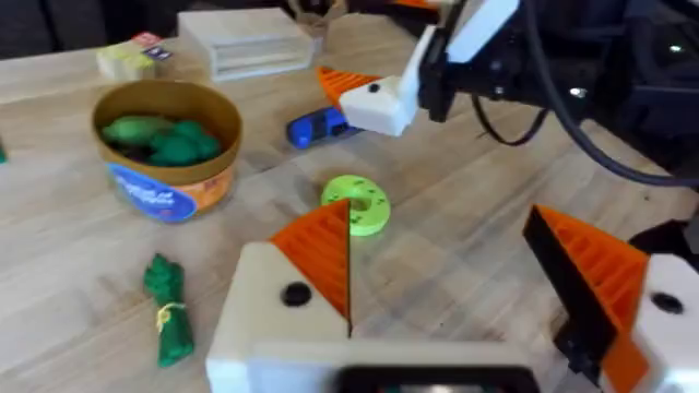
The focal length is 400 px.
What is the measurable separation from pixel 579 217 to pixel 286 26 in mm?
583

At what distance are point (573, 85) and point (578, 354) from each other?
31.9cm

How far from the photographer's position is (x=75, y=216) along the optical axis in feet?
1.354

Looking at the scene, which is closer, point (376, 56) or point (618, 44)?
point (618, 44)

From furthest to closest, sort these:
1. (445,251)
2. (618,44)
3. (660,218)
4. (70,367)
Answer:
(660,218) > (445,251) > (70,367) > (618,44)

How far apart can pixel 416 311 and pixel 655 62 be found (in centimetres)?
31.2

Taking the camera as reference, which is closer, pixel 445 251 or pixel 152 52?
pixel 445 251

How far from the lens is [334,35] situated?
0.820 m

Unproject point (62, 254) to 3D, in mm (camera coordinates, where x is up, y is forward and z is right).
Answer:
(-53, 384, -274)

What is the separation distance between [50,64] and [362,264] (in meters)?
0.504

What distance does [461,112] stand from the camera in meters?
0.757

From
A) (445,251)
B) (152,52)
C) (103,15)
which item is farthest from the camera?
(103,15)

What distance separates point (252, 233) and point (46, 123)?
0.285 meters

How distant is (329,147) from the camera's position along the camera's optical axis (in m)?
0.587

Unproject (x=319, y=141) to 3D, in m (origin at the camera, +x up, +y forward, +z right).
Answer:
(0.088, 0.591, -0.040)

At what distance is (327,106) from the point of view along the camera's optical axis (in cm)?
65.3

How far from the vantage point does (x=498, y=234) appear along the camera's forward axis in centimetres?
56.8

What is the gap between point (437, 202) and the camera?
57.6 cm

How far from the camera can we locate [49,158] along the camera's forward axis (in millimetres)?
449

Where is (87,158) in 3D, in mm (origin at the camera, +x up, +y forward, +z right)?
(48, 462, -300)

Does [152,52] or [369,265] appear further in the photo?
[152,52]

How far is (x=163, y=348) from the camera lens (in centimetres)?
34.3

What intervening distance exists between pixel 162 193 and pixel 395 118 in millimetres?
235
